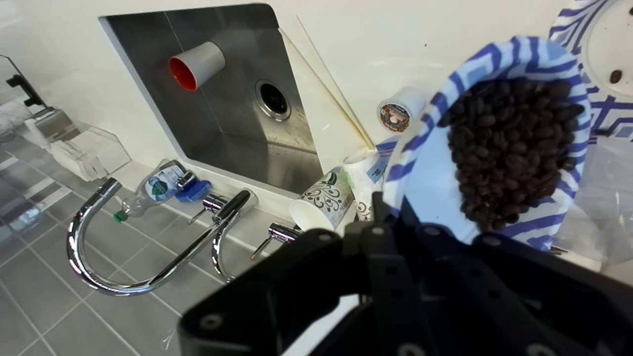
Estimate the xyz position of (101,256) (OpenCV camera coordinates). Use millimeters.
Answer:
(-569, 202, 946)

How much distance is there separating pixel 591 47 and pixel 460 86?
0.866ft

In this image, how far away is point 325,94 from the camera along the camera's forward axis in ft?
1.784

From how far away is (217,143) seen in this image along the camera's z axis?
111.7 cm

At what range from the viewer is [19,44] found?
1.260 metres

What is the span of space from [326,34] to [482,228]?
361mm

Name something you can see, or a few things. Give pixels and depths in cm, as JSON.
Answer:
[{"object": "beans", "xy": [509, 148], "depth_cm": 18.0}, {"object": "held plate", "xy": [429, 178], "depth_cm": 18.1}]

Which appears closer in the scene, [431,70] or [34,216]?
[431,70]

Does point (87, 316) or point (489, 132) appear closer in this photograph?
point (489, 132)

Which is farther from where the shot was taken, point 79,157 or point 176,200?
point 79,157

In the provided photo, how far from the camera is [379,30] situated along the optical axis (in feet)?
1.403

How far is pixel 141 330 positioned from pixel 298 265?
0.787 m

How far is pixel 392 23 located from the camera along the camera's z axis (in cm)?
41.2

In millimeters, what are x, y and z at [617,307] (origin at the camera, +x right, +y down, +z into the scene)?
(74, 32, 91)

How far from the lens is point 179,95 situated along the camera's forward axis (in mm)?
1020

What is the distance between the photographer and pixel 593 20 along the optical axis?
11.78 inches

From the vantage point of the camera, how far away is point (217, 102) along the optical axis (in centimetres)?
106.3

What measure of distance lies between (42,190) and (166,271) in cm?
85.0
